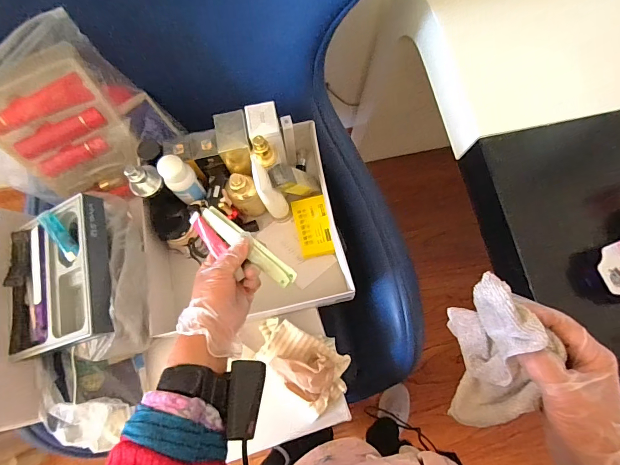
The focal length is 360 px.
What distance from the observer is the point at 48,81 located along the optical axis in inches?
19.65

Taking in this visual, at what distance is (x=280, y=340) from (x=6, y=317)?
1.289 ft

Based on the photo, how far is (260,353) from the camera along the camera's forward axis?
56.2 centimetres

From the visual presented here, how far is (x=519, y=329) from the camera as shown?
0.891 feet

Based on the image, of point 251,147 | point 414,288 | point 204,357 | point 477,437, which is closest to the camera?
point 204,357

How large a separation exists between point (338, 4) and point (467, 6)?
0.928 metres

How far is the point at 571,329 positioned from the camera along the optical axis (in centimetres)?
27.8

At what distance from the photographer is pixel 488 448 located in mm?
1116

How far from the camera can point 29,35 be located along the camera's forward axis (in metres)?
0.475

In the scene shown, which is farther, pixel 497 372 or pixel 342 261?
pixel 342 261

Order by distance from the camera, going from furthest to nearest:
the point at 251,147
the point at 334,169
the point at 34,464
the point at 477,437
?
the point at 34,464, the point at 477,437, the point at 334,169, the point at 251,147

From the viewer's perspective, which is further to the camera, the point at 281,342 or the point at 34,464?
the point at 34,464

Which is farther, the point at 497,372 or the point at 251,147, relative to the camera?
the point at 251,147

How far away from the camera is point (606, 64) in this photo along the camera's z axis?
101.8 centimetres

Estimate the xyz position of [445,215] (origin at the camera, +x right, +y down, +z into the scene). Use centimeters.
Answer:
(45.4, -5.6, 121.7)

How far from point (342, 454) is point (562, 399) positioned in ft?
0.843

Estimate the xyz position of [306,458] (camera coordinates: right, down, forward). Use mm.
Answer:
(-5, 277, 444)

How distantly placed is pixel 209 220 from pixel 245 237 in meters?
0.048

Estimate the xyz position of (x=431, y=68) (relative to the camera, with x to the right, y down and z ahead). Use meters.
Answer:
(0.206, -0.277, 0.613)

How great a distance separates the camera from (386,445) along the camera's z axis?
1.097 metres

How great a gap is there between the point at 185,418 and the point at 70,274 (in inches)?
11.95

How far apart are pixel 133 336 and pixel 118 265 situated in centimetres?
9.9

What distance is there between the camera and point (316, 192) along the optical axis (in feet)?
2.065
